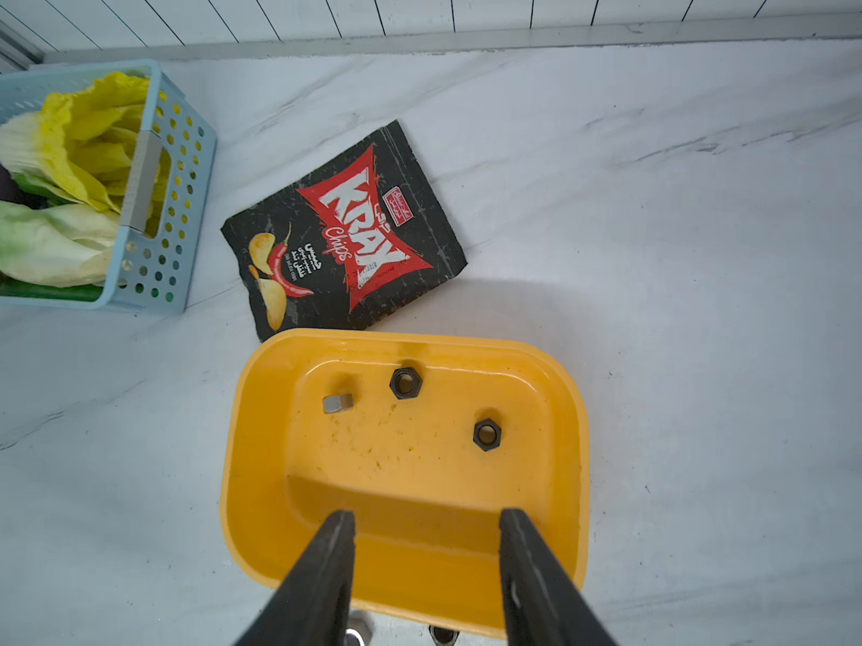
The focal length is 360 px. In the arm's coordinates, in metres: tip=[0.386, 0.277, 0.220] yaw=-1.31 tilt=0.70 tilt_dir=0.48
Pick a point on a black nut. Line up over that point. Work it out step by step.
Black nut: pixel (405, 382)
Spot straight below the gripper: (474, 449)
Error right in the picture ≈ -0.056 m
Error up in the picture ≈ 0.049 m
Picture right, in the arm's axes = (cos(yaw), sin(yaw)) = (cos(-1.31), sin(-1.31)) = (0.258, -0.966)
Picture up, in the arm's axes = (-sin(yaw), cos(yaw)) = (0.966, 0.258)
Move = error right × picture right + error up × picture up = -0.056 × (0.258, -0.966) + 0.049 × (0.966, 0.258) = (0.033, 0.067) m
New position = tip + move = (0.386, 0.277) + (0.033, 0.067) = (0.419, 0.344) m
Distance to move = √(0.033² + 0.067²) = 0.075 m
Lined up before moving (within 0.02 m)? 0.075 ≥ 0.02, so no
